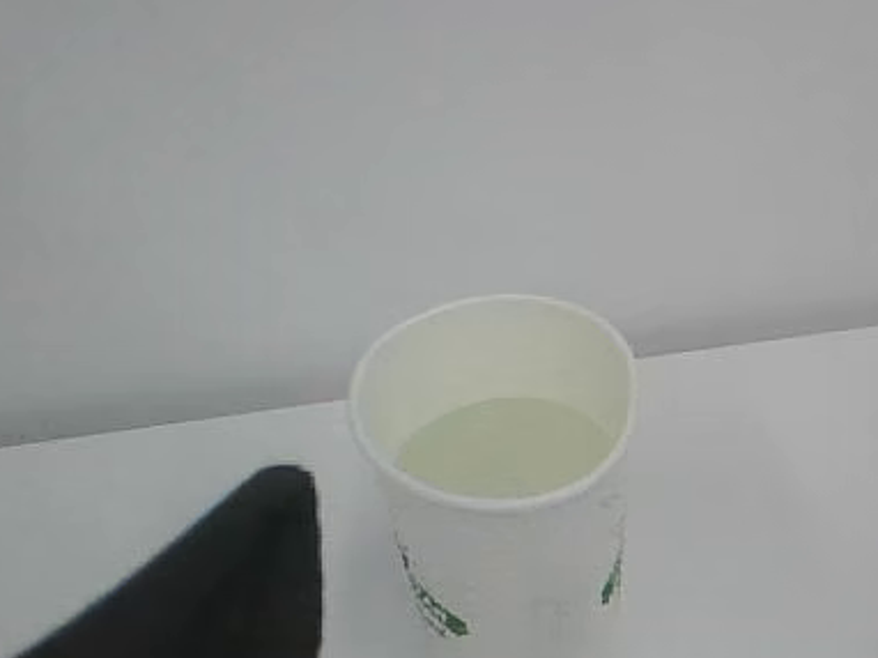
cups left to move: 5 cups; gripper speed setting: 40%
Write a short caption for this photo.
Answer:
A white paper cup with green markings stands on a white surface near a dark gripper finger.
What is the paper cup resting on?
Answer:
A white surface
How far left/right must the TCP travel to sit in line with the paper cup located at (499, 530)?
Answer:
2.6 cm left
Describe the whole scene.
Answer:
An open white paper cup with green markings on its side stands on a plain white surface, with a pale grey wall behind it. A dark, blurry gripper finger reaches in from the lower left. Nothing else is on the surface in view.
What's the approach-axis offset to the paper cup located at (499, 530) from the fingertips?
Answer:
13.6 cm
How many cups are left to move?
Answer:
There are 5 cups left to move.
